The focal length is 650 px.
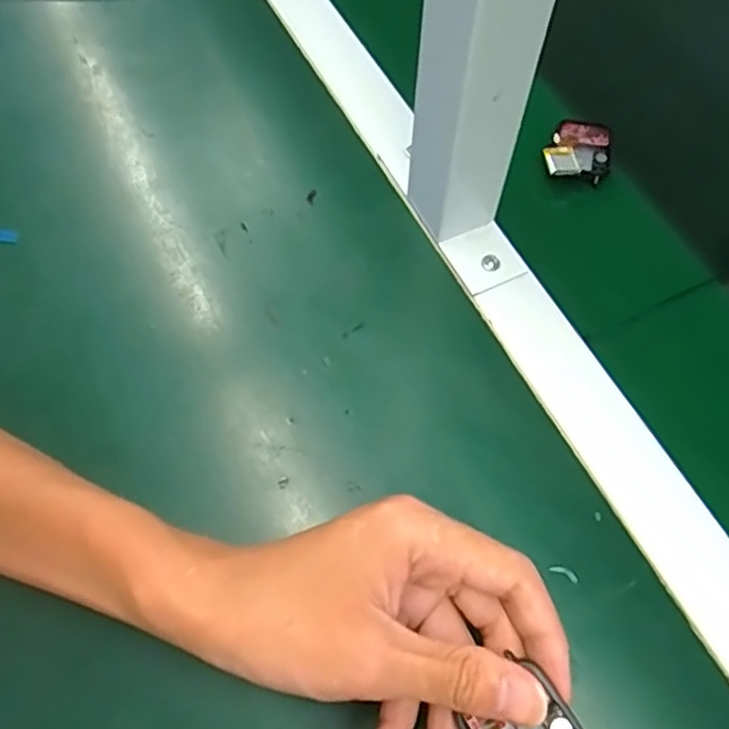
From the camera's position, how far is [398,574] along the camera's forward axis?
0.767ft

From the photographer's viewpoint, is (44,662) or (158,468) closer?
(44,662)

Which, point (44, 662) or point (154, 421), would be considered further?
point (154, 421)

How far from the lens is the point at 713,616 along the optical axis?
0.30m

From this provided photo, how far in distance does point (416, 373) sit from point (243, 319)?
101 mm

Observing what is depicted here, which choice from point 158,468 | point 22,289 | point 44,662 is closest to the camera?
point 44,662

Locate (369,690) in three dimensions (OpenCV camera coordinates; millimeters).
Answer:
(2, 110, 220)

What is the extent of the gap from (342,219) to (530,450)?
17.5 centimetres

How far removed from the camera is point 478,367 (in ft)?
1.14

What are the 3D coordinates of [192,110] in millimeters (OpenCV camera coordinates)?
(-115, -169, 435)

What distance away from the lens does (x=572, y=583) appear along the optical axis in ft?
0.99

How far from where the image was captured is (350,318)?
363 mm

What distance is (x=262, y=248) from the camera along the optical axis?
0.39m

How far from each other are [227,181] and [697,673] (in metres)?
0.36

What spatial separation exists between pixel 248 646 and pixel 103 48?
1.380 ft

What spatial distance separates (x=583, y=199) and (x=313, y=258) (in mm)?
179

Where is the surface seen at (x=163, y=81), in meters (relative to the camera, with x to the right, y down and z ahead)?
(-0.137, -0.192, 0.443)

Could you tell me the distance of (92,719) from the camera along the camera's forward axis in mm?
279

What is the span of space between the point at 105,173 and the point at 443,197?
217mm

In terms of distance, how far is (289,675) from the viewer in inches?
8.73

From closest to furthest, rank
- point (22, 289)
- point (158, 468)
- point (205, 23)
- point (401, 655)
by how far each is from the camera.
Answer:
1. point (401, 655)
2. point (158, 468)
3. point (22, 289)
4. point (205, 23)

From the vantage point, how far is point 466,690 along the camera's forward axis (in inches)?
8.81
